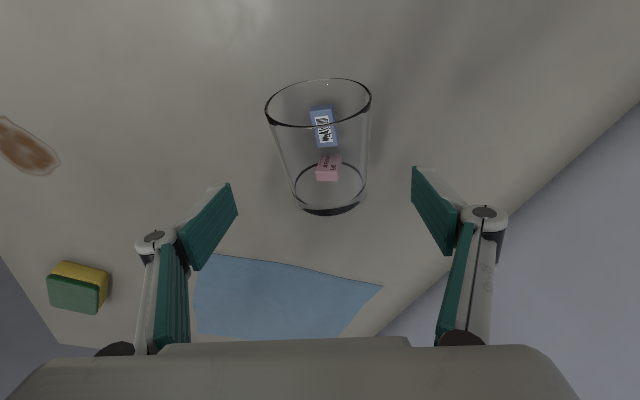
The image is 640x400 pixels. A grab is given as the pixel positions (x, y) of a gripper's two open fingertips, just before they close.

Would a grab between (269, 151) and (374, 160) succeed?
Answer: Yes

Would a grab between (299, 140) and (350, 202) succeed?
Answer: No

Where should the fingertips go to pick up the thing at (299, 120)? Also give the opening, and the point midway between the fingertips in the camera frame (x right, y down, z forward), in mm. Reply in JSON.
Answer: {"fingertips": [[271, 161], [380, 151]], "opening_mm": 90, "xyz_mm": [4, -36, 230]}

